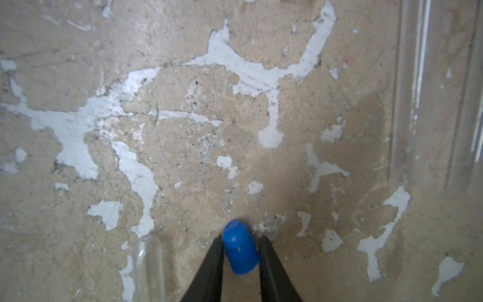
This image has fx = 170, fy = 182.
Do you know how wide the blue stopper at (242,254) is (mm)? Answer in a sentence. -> To fit around the blue stopper at (242,254), the fingers should spread 15 millimetres.
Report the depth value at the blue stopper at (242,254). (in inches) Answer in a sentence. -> The blue stopper at (242,254) is at a depth of 3.4 inches.
